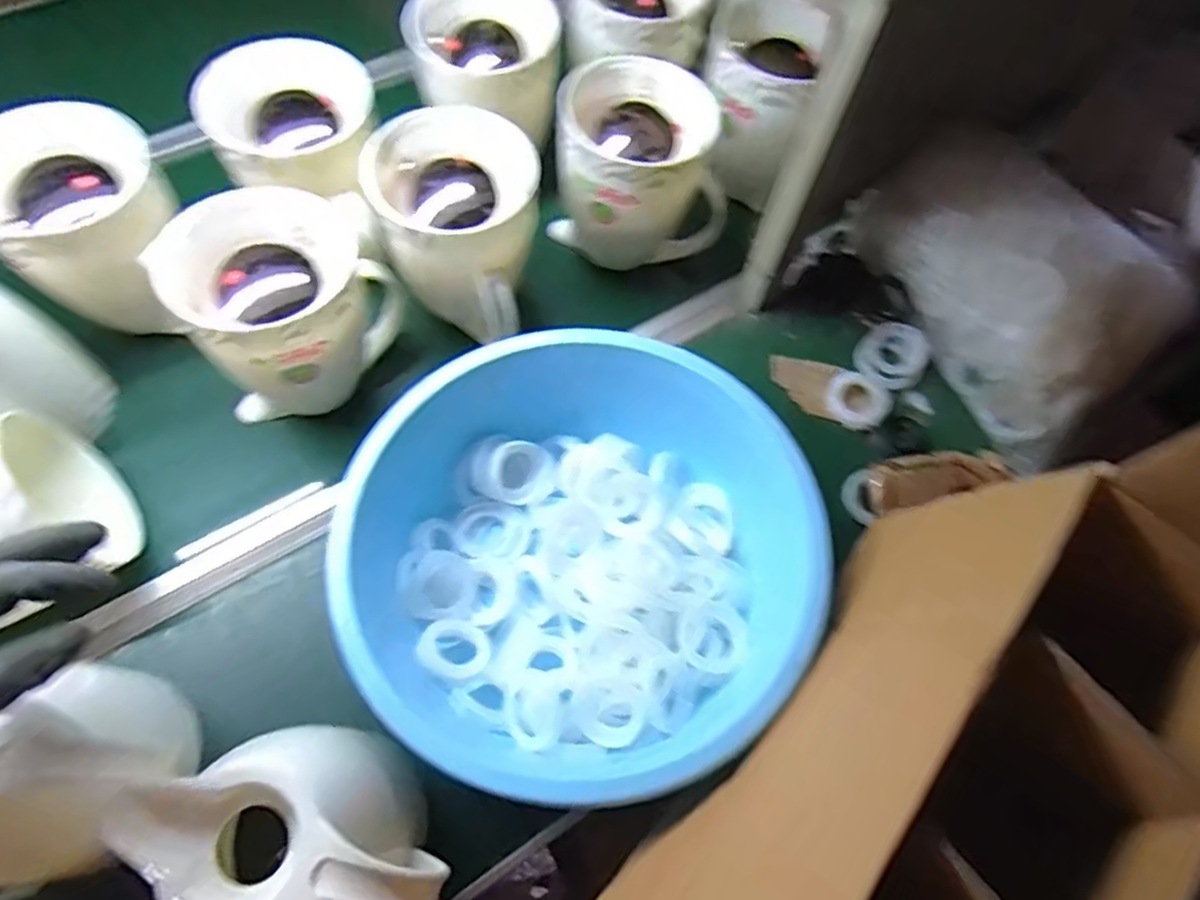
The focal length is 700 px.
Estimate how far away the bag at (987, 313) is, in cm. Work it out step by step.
Endpoints: (880, 181), (1125, 385)
True span: about 33.9 cm
Span in pixels = sqrt((1125 - 880)^2 + (385 - 181)^2) = 319 px
Depth = focal length * true span / span in pixels = 700 * 33.9 / 319 = 74.4 cm
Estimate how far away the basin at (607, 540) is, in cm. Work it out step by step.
Endpoints: (323, 568), (832, 568)
True span: about 42.9 cm
Span in pixels = 832 - 323 = 509 px
Depth = focal length * true span / span in pixels = 700 * 42.9 / 509 = 59.0 cm
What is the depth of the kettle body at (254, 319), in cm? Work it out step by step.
Endpoints: (202, 199), (340, 406)
True span: about 23.2 cm
Span in pixels = sqrt((340 - 202)^2 + (406 - 199)^2) = 249 px
Depth = focal length * true span / span in pixels = 700 * 23.2 / 249 = 65.2 cm
